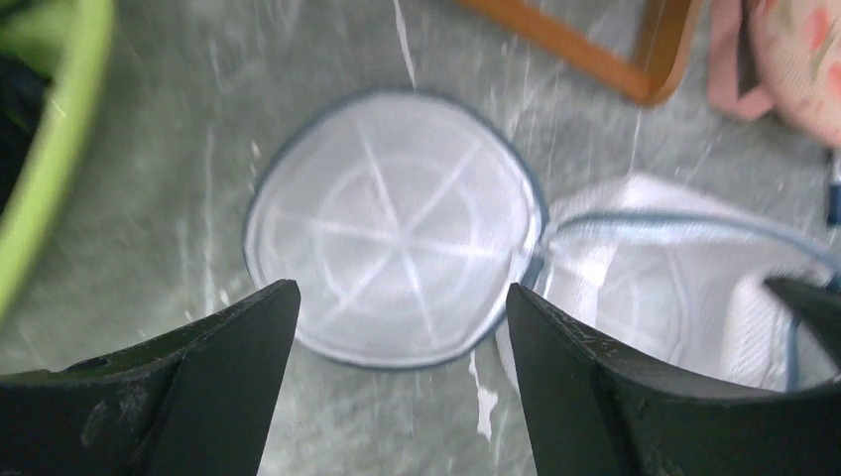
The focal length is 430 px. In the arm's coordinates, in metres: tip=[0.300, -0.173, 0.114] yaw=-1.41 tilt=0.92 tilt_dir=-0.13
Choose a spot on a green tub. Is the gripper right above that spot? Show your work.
Green tub: pixel (57, 34)
Where the gripper would land: (342, 265)
Error right in the image ≈ -0.130 m
Error up in the image ≈ 0.105 m
Image right, in the arm's axes = (cos(yaw), sin(yaw)) = (cos(-1.41), sin(-1.41)) = (0.160, -0.987)
Image up, in the arm's axes = (-sin(yaw), cos(yaw)) = (0.987, 0.160)
Move = error right · image right + error up · image up = -0.130 · (0.160, -0.987) + 0.105 · (0.987, 0.160) = (0.083, 0.145) m
Target = tip + move = (0.300, -0.173) + (0.083, 0.145) = (0.383, -0.028) m
Distance to move = √(0.083² + 0.145²) = 0.167 m
Lined up (within 0.02 m)? 0.167 ≥ 0.02, so no
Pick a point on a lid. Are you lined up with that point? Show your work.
Lid: pixel (395, 217)
Where the gripper would land: (342, 265)
Error right in the image ≈ 0.029 m
Error up in the image ≈ 0.029 m
Image right, in the arm's axes = (cos(yaw), sin(yaw)) = (cos(-1.41), sin(-1.41)) = (0.160, -0.987)
Image up, in the arm's axes = (-sin(yaw), cos(yaw)) = (0.987, 0.160)
Move = error right · image right + error up · image up = 0.029 · (0.160, -0.987) + 0.029 · (0.987, 0.160) = (0.033, -0.024) m
Target = tip + move = (0.300, -0.173) + (0.033, -0.024) = (0.333, -0.197) m
Distance to move = √(0.033² + (-0.024)²) = 0.041 m
Lined up (within 0.02 m)? 0.041 ≥ 0.02, so no
